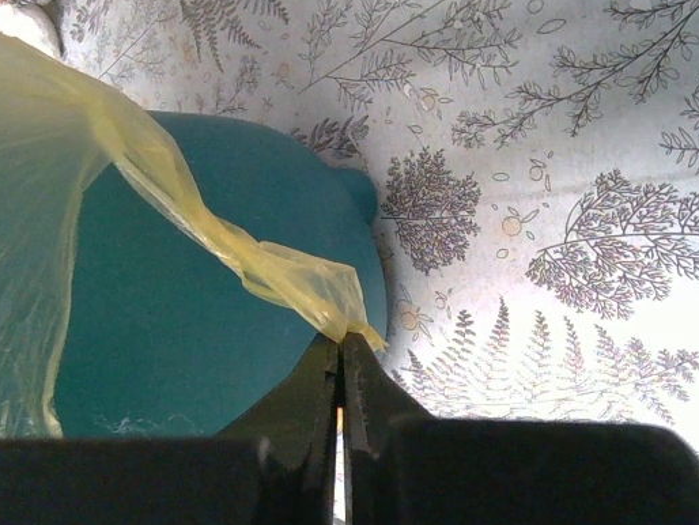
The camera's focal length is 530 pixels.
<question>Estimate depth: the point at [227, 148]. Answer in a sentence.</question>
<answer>The camera is separated from the point at [227, 148] by 0.211 m.</answer>
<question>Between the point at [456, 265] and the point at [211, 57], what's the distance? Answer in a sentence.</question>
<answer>Taking depth into account, the point at [456, 265] and the point at [211, 57] are 0.229 m apart.</answer>
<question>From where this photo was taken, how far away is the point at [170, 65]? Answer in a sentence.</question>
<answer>The image puts the point at [170, 65] at a depth of 0.401 m.</answer>
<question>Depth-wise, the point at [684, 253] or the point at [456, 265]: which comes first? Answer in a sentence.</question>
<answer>Of the two, the point at [684, 253] and the point at [456, 265], the one nearest the camera is the point at [684, 253].</answer>
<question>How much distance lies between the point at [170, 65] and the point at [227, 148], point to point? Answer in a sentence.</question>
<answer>Taking depth into account, the point at [170, 65] and the point at [227, 148] are 0.234 m apart.</answer>
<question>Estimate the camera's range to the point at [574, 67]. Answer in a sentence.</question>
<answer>The distance between the lens and the point at [574, 67] is 0.212 m.</answer>
